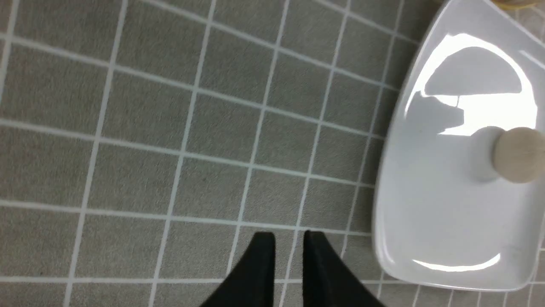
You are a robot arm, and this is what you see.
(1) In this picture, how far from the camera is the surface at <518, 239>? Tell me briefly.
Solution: About 40.3 cm from the camera.
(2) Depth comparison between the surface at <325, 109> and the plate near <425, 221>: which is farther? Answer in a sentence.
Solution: That would be the plate near <425, 221>.
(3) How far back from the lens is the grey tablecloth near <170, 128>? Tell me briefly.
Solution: Approximately 23.7 cm.
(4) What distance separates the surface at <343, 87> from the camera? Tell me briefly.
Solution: 29.5 cm.
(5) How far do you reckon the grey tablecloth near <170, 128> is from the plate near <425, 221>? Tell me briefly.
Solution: Around 23.6 cm.
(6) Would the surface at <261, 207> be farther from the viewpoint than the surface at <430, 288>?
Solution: Nope
